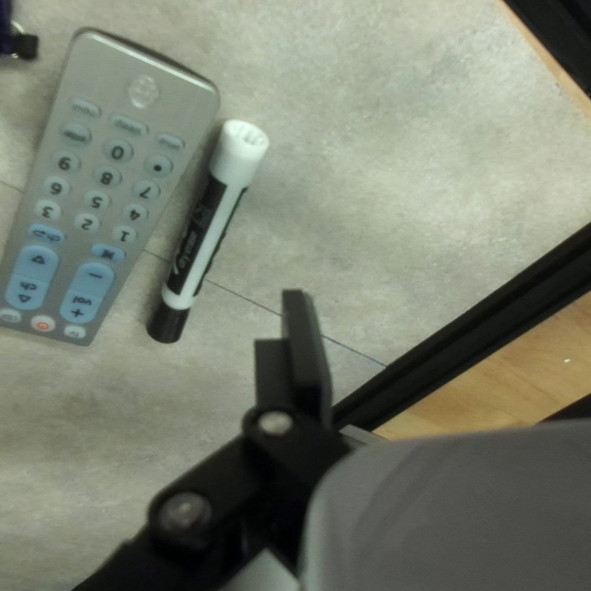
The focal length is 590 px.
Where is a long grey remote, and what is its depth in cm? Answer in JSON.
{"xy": [133, 107], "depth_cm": 18.9}
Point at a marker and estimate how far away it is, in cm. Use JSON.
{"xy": [243, 142], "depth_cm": 21.6}
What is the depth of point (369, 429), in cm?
36.1
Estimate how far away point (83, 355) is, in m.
0.321
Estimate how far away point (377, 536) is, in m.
0.070
